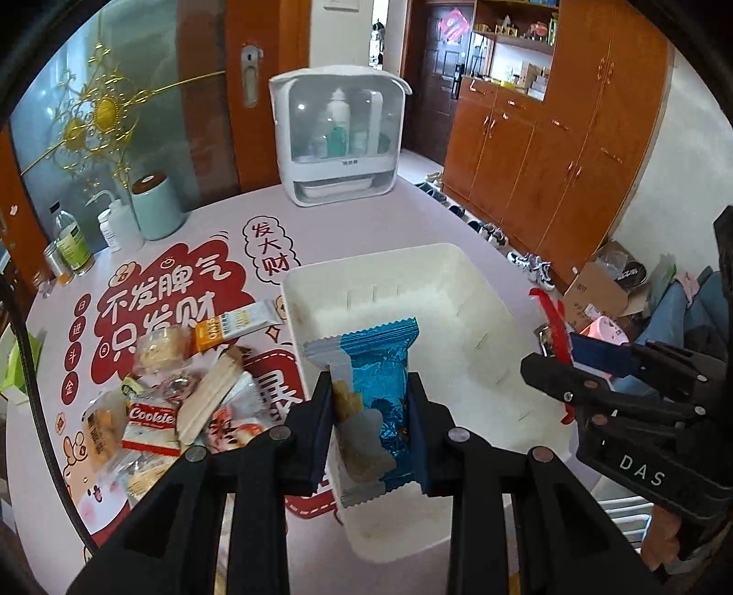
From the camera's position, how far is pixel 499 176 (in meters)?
1.635

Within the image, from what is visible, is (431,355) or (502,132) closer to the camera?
(431,355)

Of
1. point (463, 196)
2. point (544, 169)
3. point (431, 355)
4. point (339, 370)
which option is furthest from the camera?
point (463, 196)

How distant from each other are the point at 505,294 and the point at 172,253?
641mm

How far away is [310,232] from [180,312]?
28.1 centimetres

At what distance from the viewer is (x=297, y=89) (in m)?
0.385

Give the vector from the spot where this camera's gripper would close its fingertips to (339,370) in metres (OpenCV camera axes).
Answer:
(-0.010, -0.010, -0.017)

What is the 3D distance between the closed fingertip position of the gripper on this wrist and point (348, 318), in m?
0.260

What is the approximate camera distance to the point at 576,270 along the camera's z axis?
1368 mm

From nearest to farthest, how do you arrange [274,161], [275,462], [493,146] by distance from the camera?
[275,462], [274,161], [493,146]

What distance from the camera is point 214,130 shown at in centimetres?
49.7

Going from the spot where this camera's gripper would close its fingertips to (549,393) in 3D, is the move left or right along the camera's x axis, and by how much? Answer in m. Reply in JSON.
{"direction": "right", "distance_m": 0.089}

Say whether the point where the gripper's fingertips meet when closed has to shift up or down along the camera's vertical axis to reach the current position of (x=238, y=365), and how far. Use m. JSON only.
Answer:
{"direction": "down", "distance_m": 0.025}

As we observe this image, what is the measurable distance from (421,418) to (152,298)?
0.498 m

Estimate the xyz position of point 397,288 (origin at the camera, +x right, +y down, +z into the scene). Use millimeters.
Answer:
(48, -32, 407)

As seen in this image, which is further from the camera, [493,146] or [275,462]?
[493,146]

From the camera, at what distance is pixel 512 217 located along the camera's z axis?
1.687 m

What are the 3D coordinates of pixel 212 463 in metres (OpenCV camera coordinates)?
(-0.044, 0.045, 0.065)

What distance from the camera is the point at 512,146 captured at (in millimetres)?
1424

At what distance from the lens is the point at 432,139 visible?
2.602m

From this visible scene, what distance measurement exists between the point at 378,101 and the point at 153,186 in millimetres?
484

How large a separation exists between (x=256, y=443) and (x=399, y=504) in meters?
0.243

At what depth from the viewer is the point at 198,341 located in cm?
33.7

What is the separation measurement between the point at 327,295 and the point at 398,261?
10.4 cm

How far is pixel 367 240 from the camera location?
0.510 meters

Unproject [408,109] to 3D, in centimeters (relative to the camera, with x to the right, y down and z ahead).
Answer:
(50.8, -232.0, 262.9)

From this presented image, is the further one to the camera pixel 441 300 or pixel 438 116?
pixel 438 116
